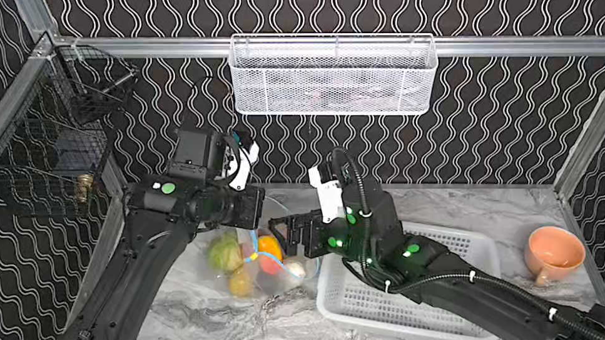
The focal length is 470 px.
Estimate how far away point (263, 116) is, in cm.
111.3
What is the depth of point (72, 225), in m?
1.06
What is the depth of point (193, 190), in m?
0.55
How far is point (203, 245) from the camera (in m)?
1.11
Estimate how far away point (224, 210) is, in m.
0.66
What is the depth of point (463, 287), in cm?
55.9
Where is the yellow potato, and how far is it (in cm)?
(242, 282), 96.4 cm
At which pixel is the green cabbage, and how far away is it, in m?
(226, 251), 1.002 m
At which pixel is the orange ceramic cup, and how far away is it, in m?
(550, 252), 1.065 m
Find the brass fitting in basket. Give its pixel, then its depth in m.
(84, 180), 0.829 m
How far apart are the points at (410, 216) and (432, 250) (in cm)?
56.1
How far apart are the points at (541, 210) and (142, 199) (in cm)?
100.2
